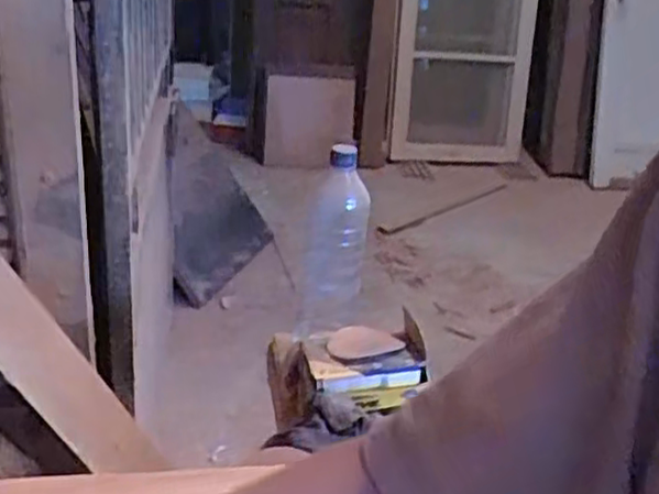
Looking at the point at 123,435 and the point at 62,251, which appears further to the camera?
the point at 62,251

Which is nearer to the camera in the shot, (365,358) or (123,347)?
(365,358)

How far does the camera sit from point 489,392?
35.6cm

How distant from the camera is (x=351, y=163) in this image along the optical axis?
963 mm

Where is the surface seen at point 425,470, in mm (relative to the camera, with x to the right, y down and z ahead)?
(46, 107, 370)

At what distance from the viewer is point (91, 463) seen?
91.0 cm

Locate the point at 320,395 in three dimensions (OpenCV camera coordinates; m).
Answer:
(-0.009, 0.160, 0.833)

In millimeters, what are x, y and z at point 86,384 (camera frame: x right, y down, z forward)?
(-293, 166, 934)

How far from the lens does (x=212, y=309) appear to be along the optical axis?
280.2 centimetres

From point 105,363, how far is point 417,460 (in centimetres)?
100.8

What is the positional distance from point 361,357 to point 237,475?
1.038 feet

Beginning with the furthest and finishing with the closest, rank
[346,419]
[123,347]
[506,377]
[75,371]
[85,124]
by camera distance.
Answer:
[123,347] > [85,124] > [75,371] > [346,419] > [506,377]

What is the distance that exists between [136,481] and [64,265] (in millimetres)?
553

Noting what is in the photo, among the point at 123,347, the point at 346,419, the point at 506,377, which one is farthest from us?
the point at 123,347

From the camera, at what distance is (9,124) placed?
38.21 inches

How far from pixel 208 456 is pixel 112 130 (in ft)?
3.881

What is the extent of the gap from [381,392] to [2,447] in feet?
1.377

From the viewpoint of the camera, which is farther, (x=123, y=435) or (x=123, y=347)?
(x=123, y=347)

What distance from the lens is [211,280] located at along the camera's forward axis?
2808 mm

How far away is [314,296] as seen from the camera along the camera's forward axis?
99.9 cm

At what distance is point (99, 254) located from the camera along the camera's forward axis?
3.856 ft

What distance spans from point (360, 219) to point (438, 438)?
0.605m

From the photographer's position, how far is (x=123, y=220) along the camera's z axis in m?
1.176
